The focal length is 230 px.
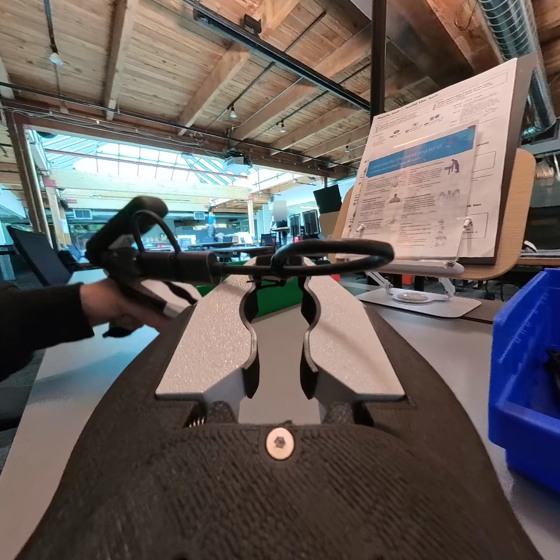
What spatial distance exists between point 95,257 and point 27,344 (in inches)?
4.71

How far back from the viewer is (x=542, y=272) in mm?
290

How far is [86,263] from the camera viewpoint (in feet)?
7.792

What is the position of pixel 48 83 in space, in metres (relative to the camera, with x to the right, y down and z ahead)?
(-3.557, -3.011, 3.606)

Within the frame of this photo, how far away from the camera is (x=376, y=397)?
6.3 centimetres

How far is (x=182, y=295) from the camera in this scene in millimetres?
314

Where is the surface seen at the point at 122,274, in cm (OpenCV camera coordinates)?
(-18.4, -0.6, 27.5)

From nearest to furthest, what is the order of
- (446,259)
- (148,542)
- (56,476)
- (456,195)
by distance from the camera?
1. (148,542)
2. (56,476)
3. (446,259)
4. (456,195)

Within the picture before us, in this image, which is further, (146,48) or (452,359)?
(146,48)

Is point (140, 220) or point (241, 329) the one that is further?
point (140, 220)

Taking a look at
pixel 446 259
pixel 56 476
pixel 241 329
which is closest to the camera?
pixel 241 329

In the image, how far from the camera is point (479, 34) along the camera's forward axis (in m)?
2.535

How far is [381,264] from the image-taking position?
3.18 inches

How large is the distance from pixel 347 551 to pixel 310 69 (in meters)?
4.192

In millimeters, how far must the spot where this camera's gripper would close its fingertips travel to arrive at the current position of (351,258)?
395

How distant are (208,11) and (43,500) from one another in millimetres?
3410

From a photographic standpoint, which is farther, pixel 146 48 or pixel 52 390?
pixel 146 48

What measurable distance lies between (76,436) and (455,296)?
0.691 meters

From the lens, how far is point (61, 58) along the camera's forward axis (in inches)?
124.38

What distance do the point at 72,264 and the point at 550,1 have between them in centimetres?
593.6

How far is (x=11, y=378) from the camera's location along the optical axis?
1.191 feet

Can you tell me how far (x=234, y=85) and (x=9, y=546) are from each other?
16.912ft

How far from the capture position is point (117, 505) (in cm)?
4.1

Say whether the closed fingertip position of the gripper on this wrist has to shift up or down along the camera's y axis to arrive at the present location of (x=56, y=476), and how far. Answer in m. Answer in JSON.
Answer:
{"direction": "down", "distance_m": 0.156}

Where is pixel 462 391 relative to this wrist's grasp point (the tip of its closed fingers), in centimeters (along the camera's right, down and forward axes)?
(18.3, 12.6, 8.3)

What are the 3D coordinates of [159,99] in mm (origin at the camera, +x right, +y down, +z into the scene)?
(-2156, -3242, 4209)

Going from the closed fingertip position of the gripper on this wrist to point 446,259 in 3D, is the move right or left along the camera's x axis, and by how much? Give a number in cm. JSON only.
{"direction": "right", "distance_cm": 28.4}
